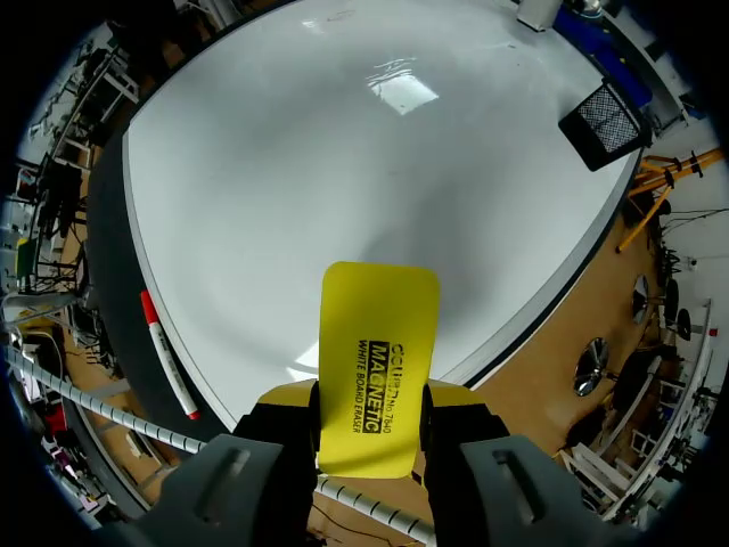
Of the eraser at (376, 365) and the board at (343, 149), the one in front from the camera's view is the eraser.
Of the surface at (216, 292) and the surface at (416, 350), the one in front from the camera's view is the surface at (416, 350).
Of the surface at (210, 226) and the surface at (377, 328), the one in front from the camera's view is the surface at (377, 328).
The camera is separated from the surface at (280, 133) by 17.5 cm.
The distance of the board at (343, 149) from the eraser at (376, 365) is about 16.1 cm.
